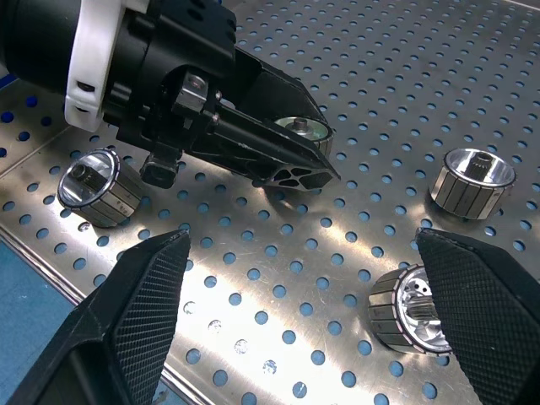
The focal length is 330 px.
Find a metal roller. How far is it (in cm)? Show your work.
Pixel: (99, 189)
Edge pixels: (70, 166), (134, 209)
Apparent size = sqrt((134 - 70)**2 + (209 - 166)**2) = 77 px
True size ~ 4.0 cm
Distance = focal length * true size / apparent size = 330 * 4.0 / 77 = 17.1 cm
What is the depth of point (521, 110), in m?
0.252
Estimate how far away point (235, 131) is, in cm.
14.0
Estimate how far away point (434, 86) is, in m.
0.263
